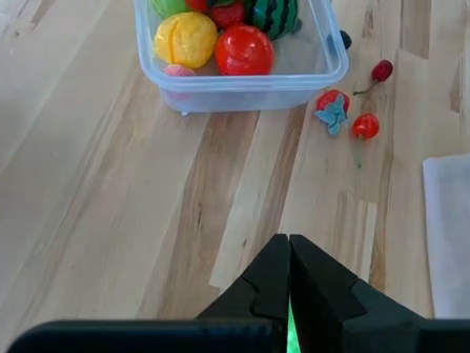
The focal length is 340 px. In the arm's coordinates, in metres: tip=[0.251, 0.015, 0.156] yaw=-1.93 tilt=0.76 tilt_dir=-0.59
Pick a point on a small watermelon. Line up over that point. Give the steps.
Small watermelon: at (276, 21)
Going straight down, the gripper lands at: (232, 299)
Offset right in the image: about 0.030 m
Offset up in the image: about 0.258 m
Image right, in the arm's axes = (cos(yaw), sin(yaw)) = (cos(-1.93), sin(-1.93)) = (-0.352, -0.936)
Image up, in the arm's axes = (-sin(yaw), cos(yaw)) = (0.936, -0.352)
Move = offset right * image right + offset up * image up = 0.030 * (-0.352, -0.936) + 0.258 * (0.936, -0.352) = (0.231, -0.119) m
New position = tip + move = (0.251, 0.015) + (0.231, -0.119) = (0.482, -0.104) m
Distance to move = sqrt(0.231^2 + (-0.119)^2) = 0.260 m
Already lined up (within 0.02 m)? 0.260 >= 0.02, so no
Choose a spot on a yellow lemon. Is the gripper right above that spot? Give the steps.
Yellow lemon: at (184, 40)
Going straight down, the gripper lands at: (232, 299)
Offset right in the image: about -0.054 m
Offset up in the image: about 0.219 m
Image right, in the arm's axes = (cos(yaw), sin(yaw)) = (cos(-1.93), sin(-1.93)) = (-0.352, -0.936)
Image up, in the arm's axes = (-sin(yaw), cos(yaw)) = (0.936, -0.352)
Move = offset right * image right + offset up * image up = -0.054 * (-0.352, -0.936) + 0.219 * (0.936, -0.352) = (0.224, -0.027) m
New position = tip + move = (0.251, 0.015) + (0.224, -0.027) = (0.475, -0.012) m
Distance to move = sqrt(0.224^2 + (-0.027)^2) = 0.226 m
Lined up (within 0.02 m)? 0.226 >= 0.02, so no
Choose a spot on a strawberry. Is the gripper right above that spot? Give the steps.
Strawberry: at (229, 19)
Going straight down, the gripper lands at: (232, 299)
Offset right in the image: about -0.015 m
Offset up in the image: about 0.254 m
Image right, in the arm's axes = (cos(yaw), sin(yaw)) = (cos(-1.93), sin(-1.93)) = (-0.352, -0.936)
Image up, in the arm's axes = (-sin(yaw), cos(yaw)) = (0.936, -0.352)
Move = offset right * image right + offset up * image up = -0.015 * (-0.352, -0.936) + 0.254 * (0.936, -0.352) = (0.243, -0.075) m
New position = tip + move = (0.251, 0.015) + (0.243, -0.075) = (0.494, -0.060) m
Distance to move = sqrt(0.243^2 + (-0.075)^2) = 0.254 m
Lined up (within 0.02 m)? 0.254 >= 0.02, so no
